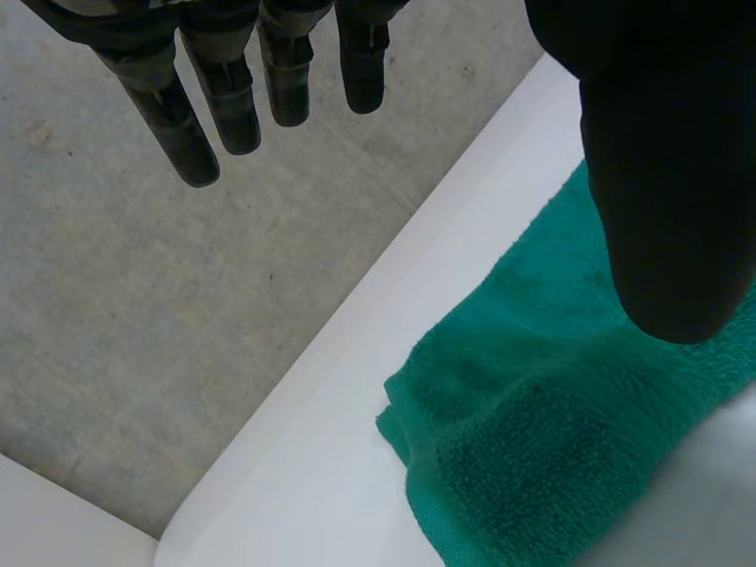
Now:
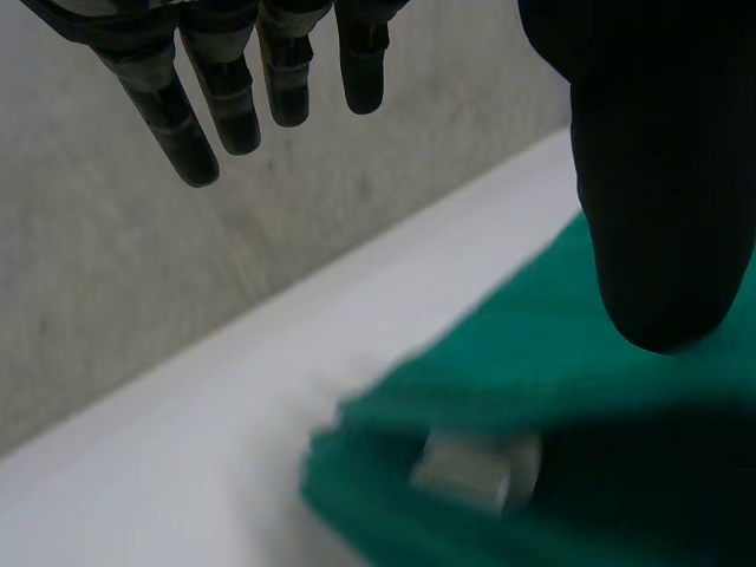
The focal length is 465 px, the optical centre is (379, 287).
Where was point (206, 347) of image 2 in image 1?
[391, 255]
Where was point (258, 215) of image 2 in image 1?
[389, 134]
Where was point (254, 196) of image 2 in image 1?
[381, 118]
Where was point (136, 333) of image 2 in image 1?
[334, 262]
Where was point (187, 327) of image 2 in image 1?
[368, 246]
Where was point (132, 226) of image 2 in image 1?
[301, 178]
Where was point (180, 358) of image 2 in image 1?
[373, 271]
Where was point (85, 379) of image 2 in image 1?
[312, 308]
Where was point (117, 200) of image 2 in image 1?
[283, 162]
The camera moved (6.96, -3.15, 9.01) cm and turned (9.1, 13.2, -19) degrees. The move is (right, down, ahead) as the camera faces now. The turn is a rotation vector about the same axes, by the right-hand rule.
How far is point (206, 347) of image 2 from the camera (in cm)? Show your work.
Match in image 1: (391, 255)
Lens distortion: small
Without the rotation = (391, 255) rotated by (-9.1, -13.2, 19) degrees = (282, 316)
Disparity in x = 282 - 206 = 76 px
Pixels from centre = 282 - 379 = -97 px
Depth = (focal length * move right - pixels from centre * move ahead) / disparity = (465 * 6.96 - (-97) * 9.01) / 76 = (3236.4 - (-873.97)) / 76 = 4110.37 / 76 = 54.1 cm
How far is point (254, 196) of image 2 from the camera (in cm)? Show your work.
Match in image 1: (381, 118)
Lens distortion: small
Without the rotation = (381, 118) rotated by (-9.1, -13.2, 19) degrees = (318, 187)
Disparity in x = 318 - 254 = 64 px
Pixels from centre = 318 - 379 = -61 px
Depth = (focal length * move right - pixels from centre * move ahead) / disparity = (465 * 6.96 - (-61) * 9.01) / 64 = (3236.4 - (-549.61)) / 64 = 3786.01 / 64 = 59.2 cm
